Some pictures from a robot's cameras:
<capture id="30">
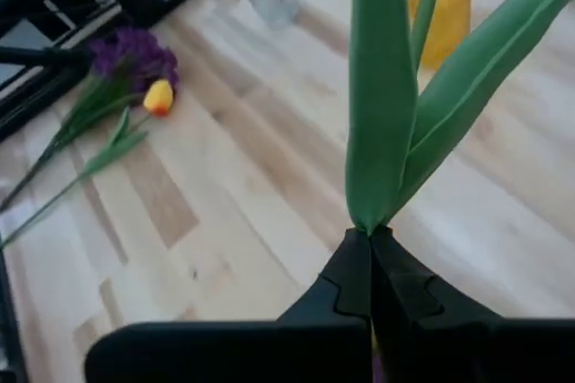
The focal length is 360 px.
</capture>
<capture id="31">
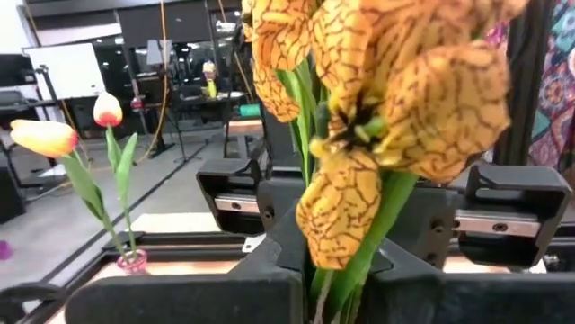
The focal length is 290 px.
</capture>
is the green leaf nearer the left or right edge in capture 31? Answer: Left
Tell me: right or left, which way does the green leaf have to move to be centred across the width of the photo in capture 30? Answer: Left
